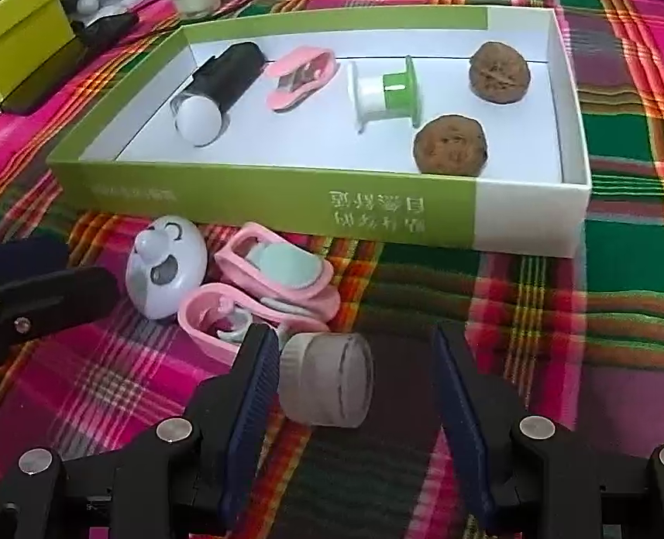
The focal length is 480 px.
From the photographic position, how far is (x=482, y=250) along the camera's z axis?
0.550 feet

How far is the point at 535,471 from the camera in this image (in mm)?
72

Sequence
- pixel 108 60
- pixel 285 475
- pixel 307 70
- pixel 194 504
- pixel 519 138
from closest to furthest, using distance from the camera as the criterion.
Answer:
pixel 194 504 < pixel 285 475 < pixel 519 138 < pixel 307 70 < pixel 108 60

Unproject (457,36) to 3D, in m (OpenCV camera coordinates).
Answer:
(0.071, -0.131, 0.240)

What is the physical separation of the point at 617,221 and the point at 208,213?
167 millimetres

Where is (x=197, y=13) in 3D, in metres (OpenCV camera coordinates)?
(-0.131, -0.241, 0.396)

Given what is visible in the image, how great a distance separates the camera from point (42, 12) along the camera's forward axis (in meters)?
0.418

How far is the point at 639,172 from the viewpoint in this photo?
175 millimetres

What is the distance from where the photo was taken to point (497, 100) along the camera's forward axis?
21.6 cm

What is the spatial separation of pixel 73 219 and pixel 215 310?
12.8 cm

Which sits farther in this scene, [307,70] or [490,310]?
[307,70]

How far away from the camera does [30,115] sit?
0.344 metres

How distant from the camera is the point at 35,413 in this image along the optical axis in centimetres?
15.9

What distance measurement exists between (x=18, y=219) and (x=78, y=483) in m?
0.236

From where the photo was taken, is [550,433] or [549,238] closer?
[550,433]

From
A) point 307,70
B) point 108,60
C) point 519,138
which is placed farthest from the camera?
point 108,60

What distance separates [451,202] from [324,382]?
0.072 meters

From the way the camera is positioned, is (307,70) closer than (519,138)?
No

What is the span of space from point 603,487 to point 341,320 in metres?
0.108

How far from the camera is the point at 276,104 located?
0.800 feet

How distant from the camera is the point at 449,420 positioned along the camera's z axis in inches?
3.82

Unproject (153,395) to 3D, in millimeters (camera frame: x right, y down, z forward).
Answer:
(-63, 46, 158)

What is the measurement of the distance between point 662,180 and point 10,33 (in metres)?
0.579
